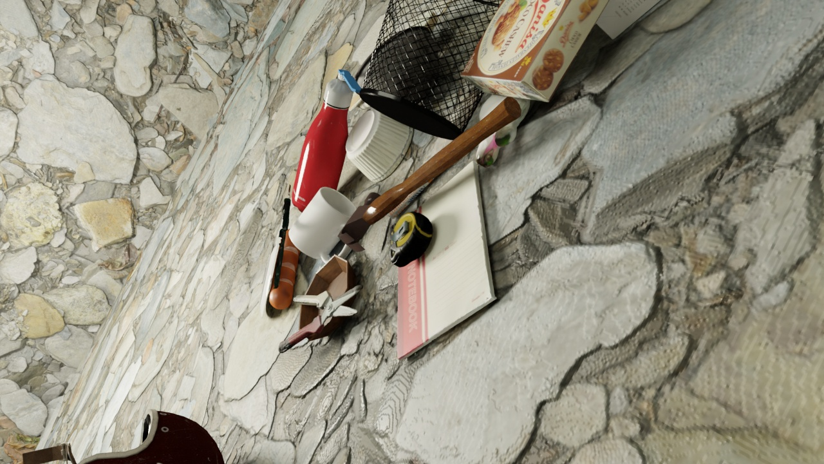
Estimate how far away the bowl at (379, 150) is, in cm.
93.4
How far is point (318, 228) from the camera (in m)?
0.90
